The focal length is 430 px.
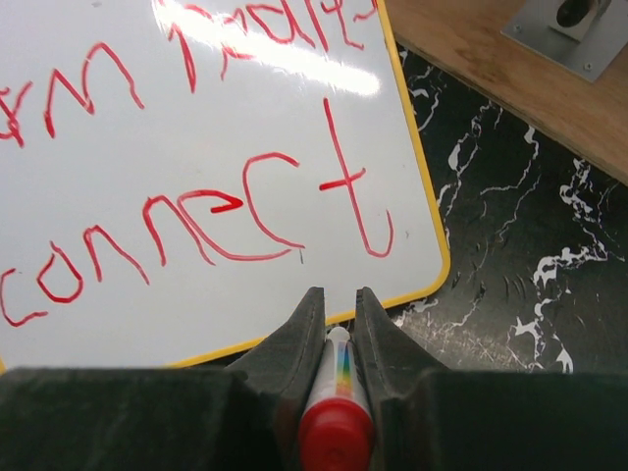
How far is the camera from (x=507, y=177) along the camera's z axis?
36.1 centimetres

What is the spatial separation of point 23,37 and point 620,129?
453 millimetres

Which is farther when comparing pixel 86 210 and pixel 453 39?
pixel 453 39

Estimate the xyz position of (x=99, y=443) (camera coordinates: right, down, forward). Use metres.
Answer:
(-0.016, 0.015, 0.032)

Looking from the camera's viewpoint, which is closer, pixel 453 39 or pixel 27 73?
pixel 27 73

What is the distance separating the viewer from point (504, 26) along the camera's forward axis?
0.400 meters

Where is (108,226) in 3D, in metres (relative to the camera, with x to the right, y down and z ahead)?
(-0.143, -0.006, 0.307)

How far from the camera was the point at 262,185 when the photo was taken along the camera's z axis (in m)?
0.297

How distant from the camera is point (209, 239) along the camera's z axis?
30.7cm

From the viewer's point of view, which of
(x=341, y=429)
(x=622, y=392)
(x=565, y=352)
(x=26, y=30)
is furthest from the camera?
(x=565, y=352)

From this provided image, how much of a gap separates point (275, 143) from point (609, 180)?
0.933ft

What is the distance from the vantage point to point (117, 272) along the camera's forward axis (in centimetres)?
31.4

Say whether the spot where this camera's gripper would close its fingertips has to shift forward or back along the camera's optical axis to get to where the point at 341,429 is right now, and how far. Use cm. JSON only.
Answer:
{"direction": "back", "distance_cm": 8.1}

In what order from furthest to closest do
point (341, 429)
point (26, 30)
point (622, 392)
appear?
point (26, 30) > point (341, 429) > point (622, 392)

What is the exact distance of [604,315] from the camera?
0.310 metres

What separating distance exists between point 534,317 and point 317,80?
0.790 ft

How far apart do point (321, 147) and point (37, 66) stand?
189 mm

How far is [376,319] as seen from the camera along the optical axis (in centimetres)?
11.0

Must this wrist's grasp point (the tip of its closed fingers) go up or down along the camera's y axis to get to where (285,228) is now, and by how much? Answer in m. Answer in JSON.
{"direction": "up", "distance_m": 0.026}

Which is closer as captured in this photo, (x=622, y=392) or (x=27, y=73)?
(x=622, y=392)

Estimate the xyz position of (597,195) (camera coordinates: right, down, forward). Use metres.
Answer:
(0.240, -0.034, 0.341)

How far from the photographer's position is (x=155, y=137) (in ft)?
0.961

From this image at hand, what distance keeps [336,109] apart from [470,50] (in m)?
0.200

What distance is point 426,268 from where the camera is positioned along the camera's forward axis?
1.002 feet

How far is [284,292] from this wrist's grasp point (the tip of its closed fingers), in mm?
168

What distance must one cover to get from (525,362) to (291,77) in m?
0.268

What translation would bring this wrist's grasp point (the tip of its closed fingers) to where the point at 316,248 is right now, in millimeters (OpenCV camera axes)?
(-7, -11, 157)
